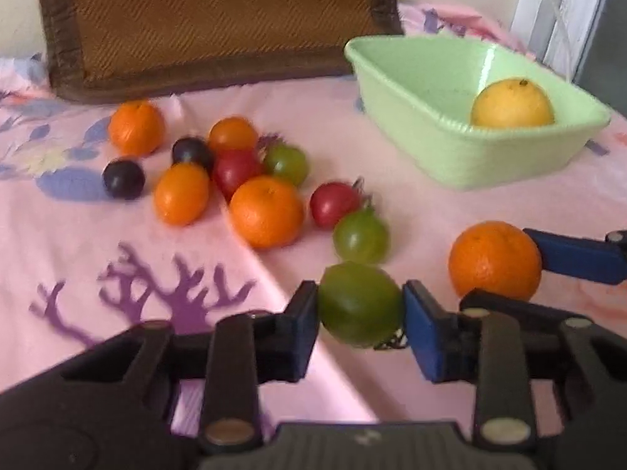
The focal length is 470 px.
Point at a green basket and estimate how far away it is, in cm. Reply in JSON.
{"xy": [512, 160], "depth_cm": 29.3}
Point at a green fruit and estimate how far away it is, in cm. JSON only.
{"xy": [358, 304], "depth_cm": 13.9}
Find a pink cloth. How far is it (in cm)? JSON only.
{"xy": [10, 254], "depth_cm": 19.2}
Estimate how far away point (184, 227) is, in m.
0.23
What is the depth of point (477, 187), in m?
0.30
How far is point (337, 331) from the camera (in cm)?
14.0
